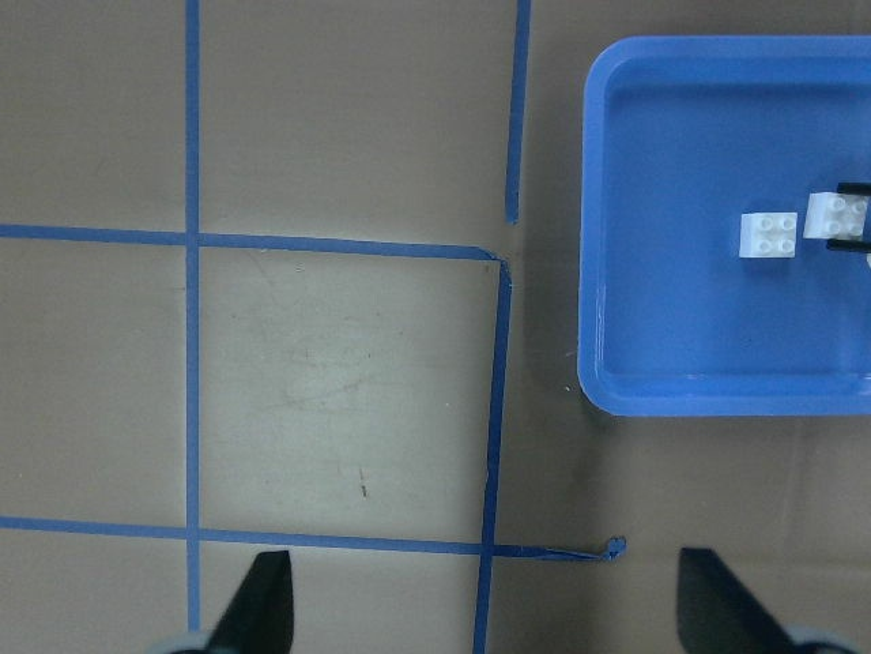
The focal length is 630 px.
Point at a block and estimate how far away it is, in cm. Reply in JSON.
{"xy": [766, 232], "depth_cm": 45.2}
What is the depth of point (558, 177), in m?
0.47
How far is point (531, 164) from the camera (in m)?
0.47
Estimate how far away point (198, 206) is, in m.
0.48
